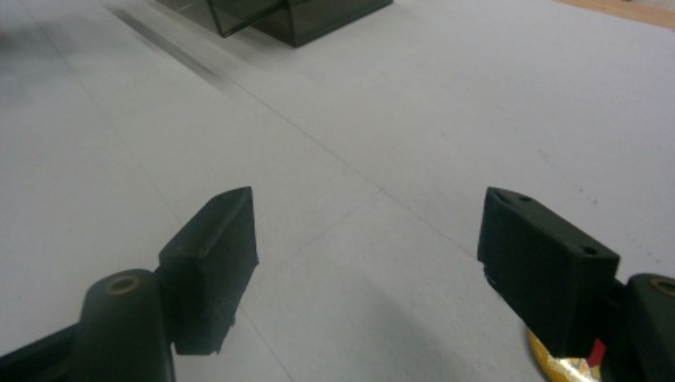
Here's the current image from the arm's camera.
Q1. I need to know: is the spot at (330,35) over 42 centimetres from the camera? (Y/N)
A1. N.

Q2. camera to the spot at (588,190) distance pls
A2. The spot at (588,190) sits about 18 centimetres away.

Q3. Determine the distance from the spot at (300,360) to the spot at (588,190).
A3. About 17 centimetres apart.

